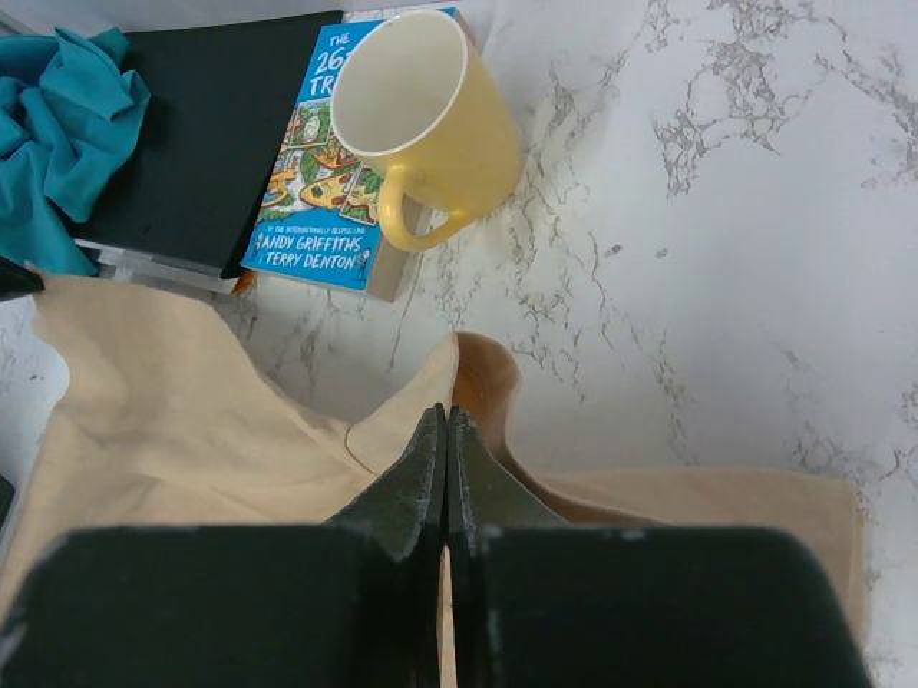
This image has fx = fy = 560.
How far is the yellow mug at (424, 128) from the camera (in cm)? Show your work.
Actual size ≈ 11.4 cm
Opposite edges: (374, 28), (471, 221)
Apparent size = sqrt((471 - 374)^2 + (221 - 28)^2) = 216 px
Distance = focal length * actual size / apparent size = 560 * 11.4 / 216 = 29.6 cm
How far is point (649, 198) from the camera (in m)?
0.312
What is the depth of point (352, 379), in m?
0.378
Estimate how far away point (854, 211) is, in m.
0.266
